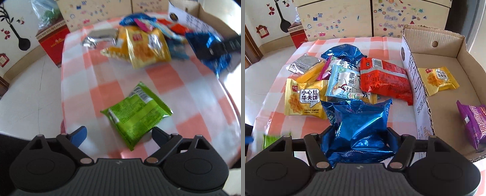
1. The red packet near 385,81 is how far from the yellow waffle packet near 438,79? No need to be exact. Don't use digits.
five inches
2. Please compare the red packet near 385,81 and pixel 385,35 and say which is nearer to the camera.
the red packet near 385,81
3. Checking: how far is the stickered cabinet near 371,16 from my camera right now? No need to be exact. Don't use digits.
fourteen inches
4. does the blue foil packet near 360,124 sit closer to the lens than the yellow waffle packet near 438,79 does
yes
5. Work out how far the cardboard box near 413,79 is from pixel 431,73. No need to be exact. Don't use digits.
two inches
